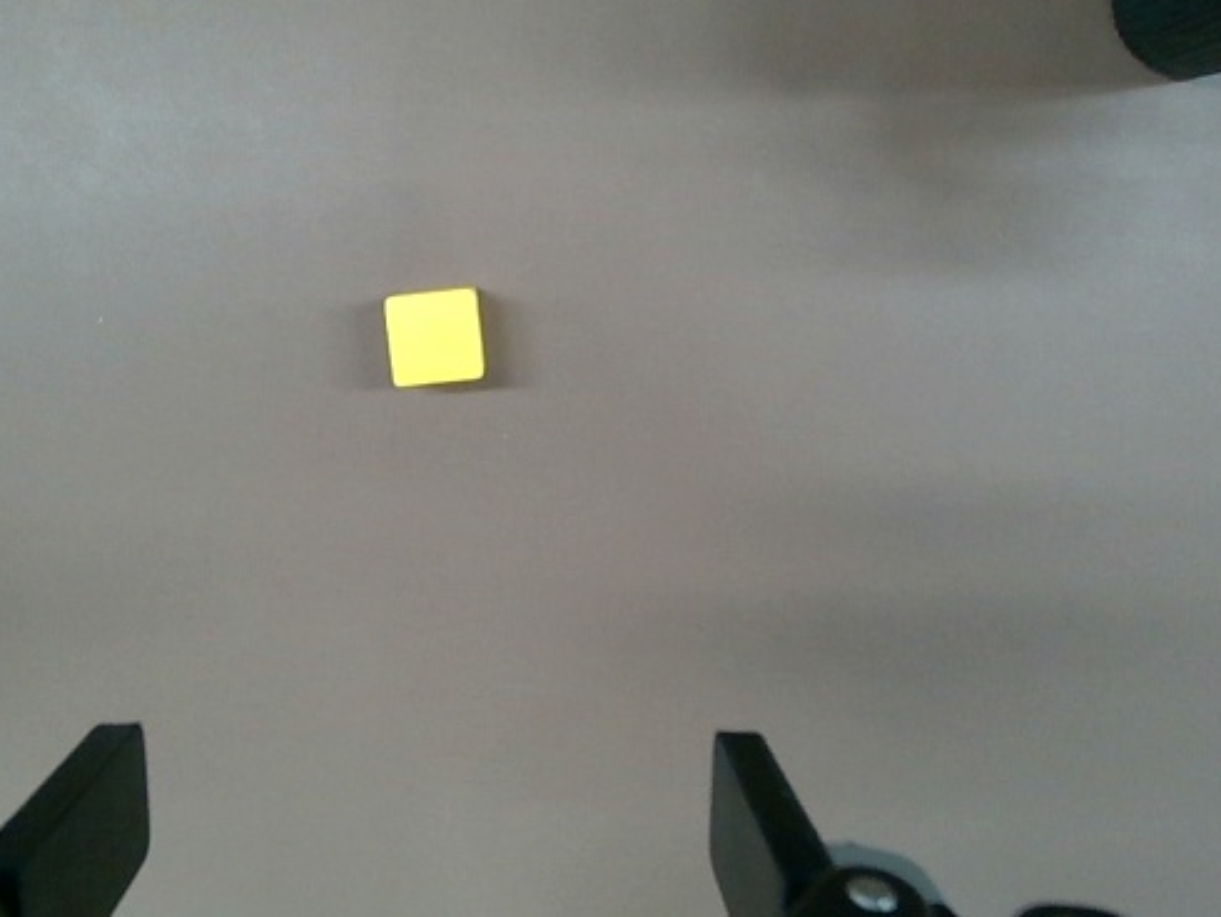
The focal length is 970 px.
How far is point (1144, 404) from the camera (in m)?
0.569
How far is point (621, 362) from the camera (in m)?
0.573
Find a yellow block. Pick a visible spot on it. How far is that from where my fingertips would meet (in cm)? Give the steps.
Where the fingertips would meet: at (438, 756), depth ~ 16.4 cm
Yellow block: at (432, 335), depth ~ 52.3 cm
Forward = object depth - fingertip depth = 52.3 - 16.4 = 35.9 cm
Right of the fingertips ~ -2.7 cm
Down from the fingertips ~ -9.8 cm
Straight-line distance = sqrt(forward**2 + right**2 + down**2) = sqrt(35.9**2 + (-2.7)**2 + (-9.8)**2) = 37.3 cm
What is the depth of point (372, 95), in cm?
55.2
